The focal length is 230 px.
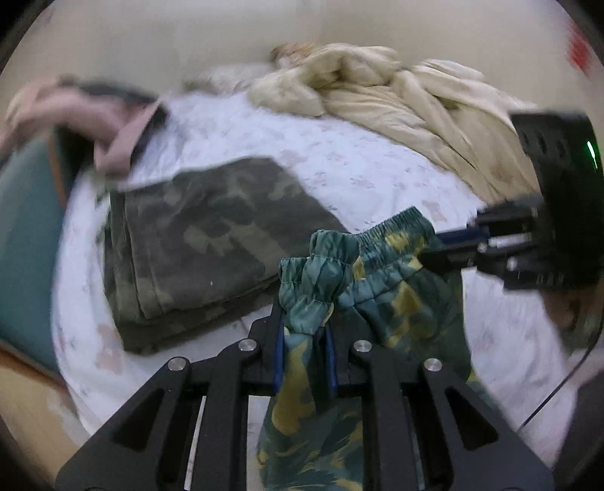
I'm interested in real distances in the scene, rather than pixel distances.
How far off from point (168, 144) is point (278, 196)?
454mm

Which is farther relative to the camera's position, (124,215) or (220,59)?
(220,59)

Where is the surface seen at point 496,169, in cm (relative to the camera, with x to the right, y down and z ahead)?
(49.3, -18.6, 41.9)

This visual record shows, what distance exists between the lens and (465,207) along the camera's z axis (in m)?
0.442

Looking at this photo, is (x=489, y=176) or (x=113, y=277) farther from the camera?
(x=489, y=176)

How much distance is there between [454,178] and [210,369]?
0.671 meters

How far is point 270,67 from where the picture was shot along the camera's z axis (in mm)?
997

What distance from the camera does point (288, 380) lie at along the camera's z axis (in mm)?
91

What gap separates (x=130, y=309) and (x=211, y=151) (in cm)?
43.9

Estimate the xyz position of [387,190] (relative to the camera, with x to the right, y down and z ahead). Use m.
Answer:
(0.170, -0.106, 0.441)

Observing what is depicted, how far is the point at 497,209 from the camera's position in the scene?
0.127m

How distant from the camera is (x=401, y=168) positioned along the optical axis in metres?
0.505

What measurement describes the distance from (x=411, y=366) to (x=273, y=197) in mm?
286

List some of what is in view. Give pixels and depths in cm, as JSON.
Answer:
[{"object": "cream quilt", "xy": [396, 94], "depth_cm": 65.6}, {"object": "pants", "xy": [381, 272], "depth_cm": 15.2}]

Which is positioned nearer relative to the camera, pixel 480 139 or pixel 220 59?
pixel 480 139

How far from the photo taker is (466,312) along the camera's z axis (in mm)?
278

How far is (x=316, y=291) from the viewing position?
124 mm

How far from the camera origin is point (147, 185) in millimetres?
302
